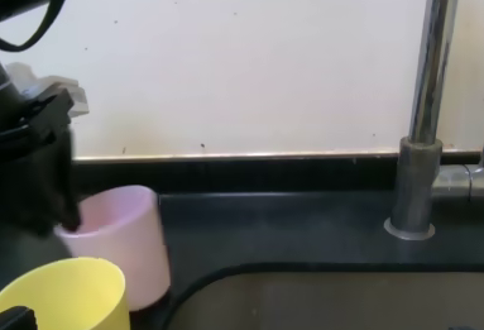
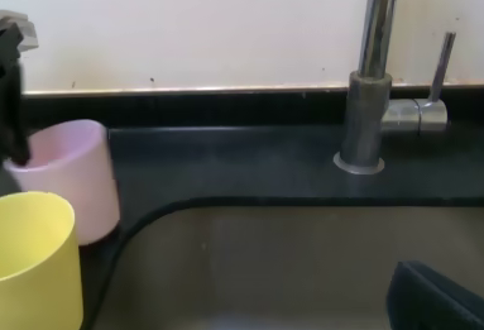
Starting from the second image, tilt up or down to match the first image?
Up
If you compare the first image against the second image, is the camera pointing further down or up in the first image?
Up
